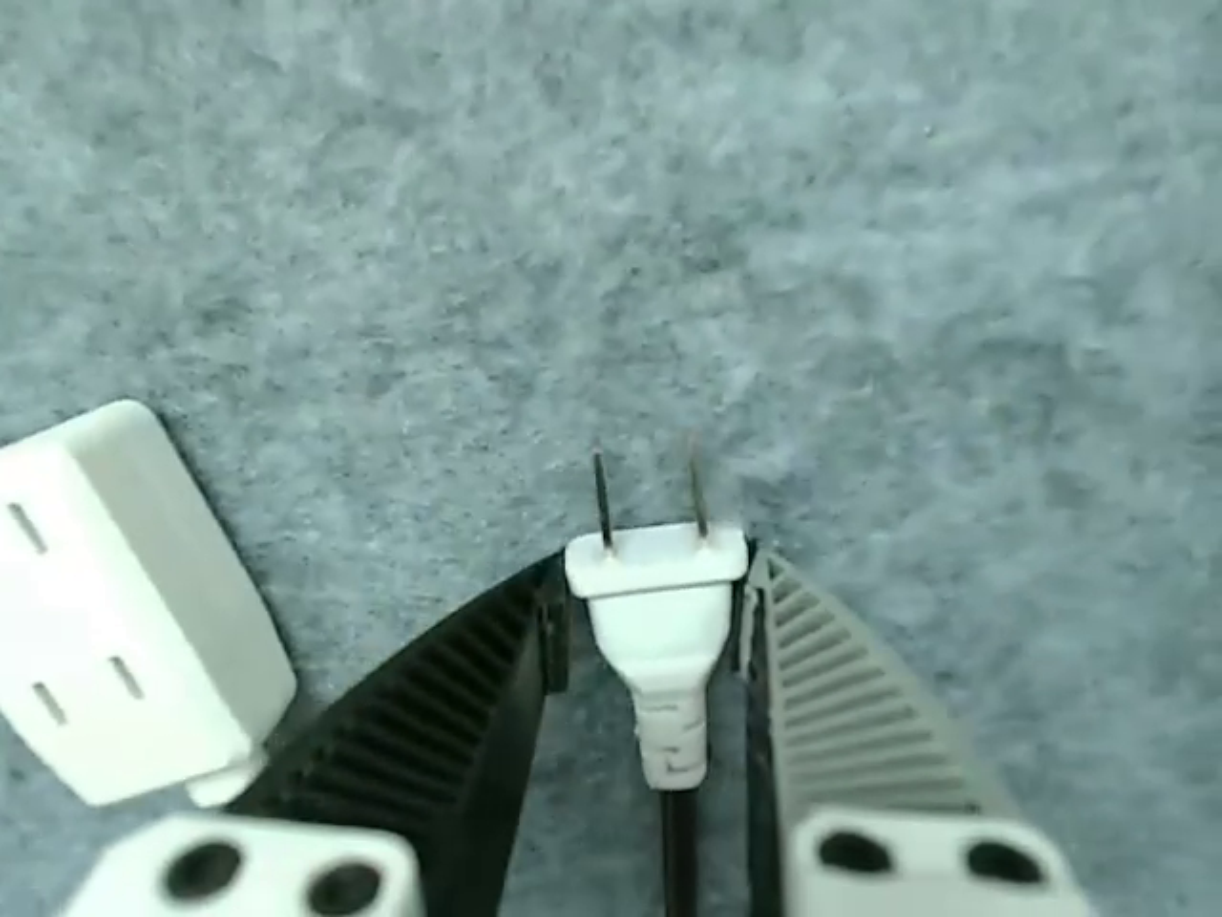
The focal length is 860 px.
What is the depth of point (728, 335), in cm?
11.3
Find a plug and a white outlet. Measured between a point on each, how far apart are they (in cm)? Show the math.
Plug: pixel (659, 619), depth ≈ 11.7 cm
White outlet: pixel (117, 608), depth ≈ 10.7 cm
Gap across the image ≈ 6.8 cm
Depth gap = 11.7 − 10.7 = 1.0 cm
Straight-line distance = √(gap across the image² + depth gap²) = √(6.8² + 1.0²) = 6.9 cm
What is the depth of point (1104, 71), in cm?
10.2
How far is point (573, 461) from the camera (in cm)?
11.9
